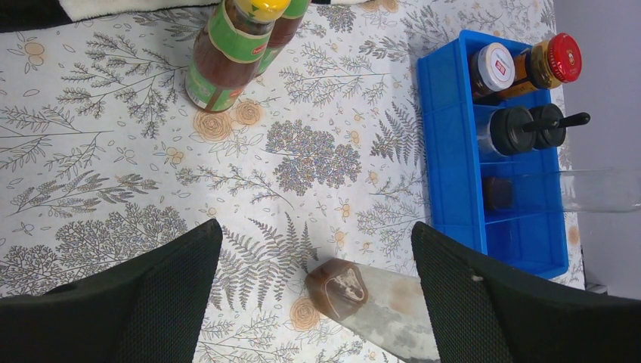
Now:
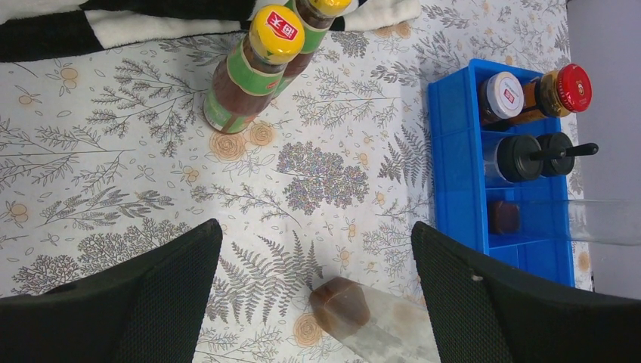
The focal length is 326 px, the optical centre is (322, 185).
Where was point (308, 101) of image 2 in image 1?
[296, 78]
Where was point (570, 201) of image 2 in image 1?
[562, 172]
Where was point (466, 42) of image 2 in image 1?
[454, 17]
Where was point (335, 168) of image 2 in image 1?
[327, 147]
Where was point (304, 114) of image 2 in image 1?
[292, 91]
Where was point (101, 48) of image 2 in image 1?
[69, 21]
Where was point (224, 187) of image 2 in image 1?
[211, 168]
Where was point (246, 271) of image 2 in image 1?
[238, 255]
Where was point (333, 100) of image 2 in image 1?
[322, 76]
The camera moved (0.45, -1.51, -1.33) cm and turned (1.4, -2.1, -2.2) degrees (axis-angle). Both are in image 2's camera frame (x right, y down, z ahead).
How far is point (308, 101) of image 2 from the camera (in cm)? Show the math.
Same point in image 1: (296, 78)
Lens distortion: small
Corrected for the turn = (296, 78) rotated by (-1.4, 2.1, 2.2) degrees = (312, 86)
Disparity in y = 86 − 101 = -15 px
Pixels from centre = 86 − 185 = -99 px
Depth = (focal length × move down − pixels from centre × move ahead) ÷ disparity = (326 × (-1.51) − (-99) × (-1.33)) ÷ (-15) = (-492.26 − 131.67) ÷ (-15) = -623.93 ÷ (-15) = 41.6 cm
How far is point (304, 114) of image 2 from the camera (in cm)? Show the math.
Same point in image 1: (292, 91)
Lens distortion: small
Corrected for the turn = (292, 91) rotated by (-1.4, 2.1, 2.2) degrees = (308, 99)
Disparity in y = 99 − 114 = -15 px
Pixels from centre = 99 − 185 = -86 px
Depth = (focal length × move down − pixels from centre × move ahead) ÷ disparity = (326 × (-1.51) − (-86) × (-1.33)) ÷ (-15) = (-492.26 − 114.38) ÷ (-15) = -606.64 ÷ (-15) = 40.4 cm
